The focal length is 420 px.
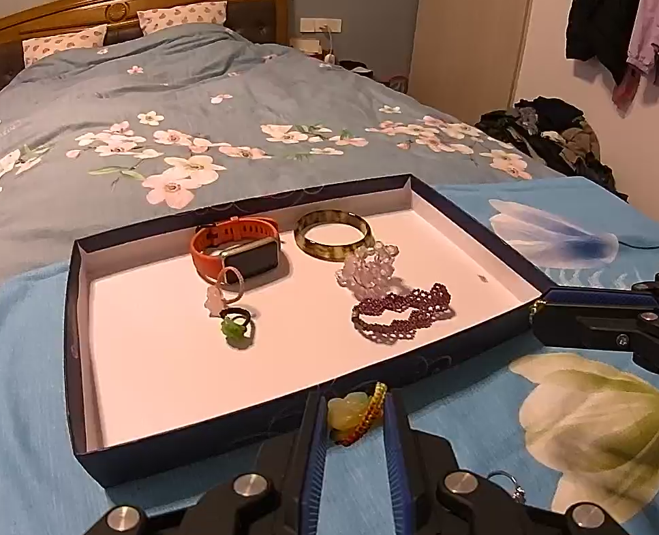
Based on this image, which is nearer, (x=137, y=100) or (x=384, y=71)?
(x=137, y=100)

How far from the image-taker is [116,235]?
0.946 feet

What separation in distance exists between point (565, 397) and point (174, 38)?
6.393 ft

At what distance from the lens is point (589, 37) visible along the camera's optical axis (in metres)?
1.221

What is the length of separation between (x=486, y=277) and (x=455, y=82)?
226.6 centimetres

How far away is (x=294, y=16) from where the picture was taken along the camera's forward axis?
2.076 meters

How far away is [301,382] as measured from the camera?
22.3 centimetres

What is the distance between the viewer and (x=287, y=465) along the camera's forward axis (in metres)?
0.087

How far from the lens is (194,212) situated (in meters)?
0.311

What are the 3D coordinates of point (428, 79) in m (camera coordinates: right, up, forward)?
(0.604, 1.193, 2.413)

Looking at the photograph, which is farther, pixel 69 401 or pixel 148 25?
pixel 148 25

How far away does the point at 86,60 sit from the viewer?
1.436m

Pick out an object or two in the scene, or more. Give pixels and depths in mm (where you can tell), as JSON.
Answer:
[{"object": "orange watch", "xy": [234, 252], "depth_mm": 274}, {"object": "purple bead bracelet", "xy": [401, 314]}, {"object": "green ring", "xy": [235, 327]}, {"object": "bangle", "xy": [333, 234]}, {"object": "silver ring", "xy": [505, 483]}, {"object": "braided cord", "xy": [354, 411]}]

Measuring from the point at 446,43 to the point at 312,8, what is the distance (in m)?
0.802

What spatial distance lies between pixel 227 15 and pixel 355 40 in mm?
848

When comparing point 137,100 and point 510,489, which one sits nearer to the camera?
point 510,489

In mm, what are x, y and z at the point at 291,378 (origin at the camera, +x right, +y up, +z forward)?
(-21, -61, 225)

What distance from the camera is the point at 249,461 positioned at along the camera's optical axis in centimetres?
18.1
